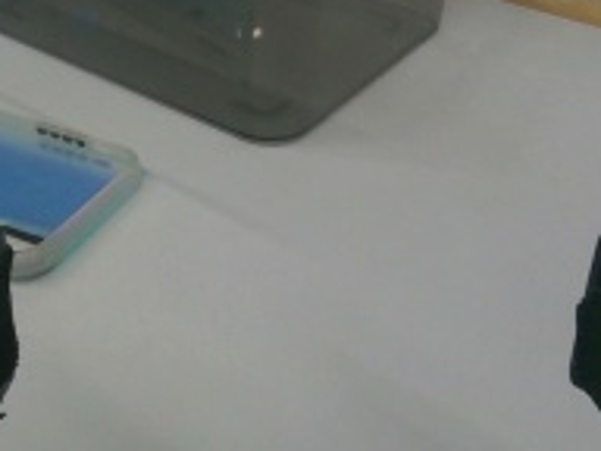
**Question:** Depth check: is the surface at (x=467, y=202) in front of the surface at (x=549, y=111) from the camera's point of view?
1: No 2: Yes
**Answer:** 2

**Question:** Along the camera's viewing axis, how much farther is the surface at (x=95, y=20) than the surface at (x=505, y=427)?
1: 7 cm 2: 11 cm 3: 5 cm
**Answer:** 2

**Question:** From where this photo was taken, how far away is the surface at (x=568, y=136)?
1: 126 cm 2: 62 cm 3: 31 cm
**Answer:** 3

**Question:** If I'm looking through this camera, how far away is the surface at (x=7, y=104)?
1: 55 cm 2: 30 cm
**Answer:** 2

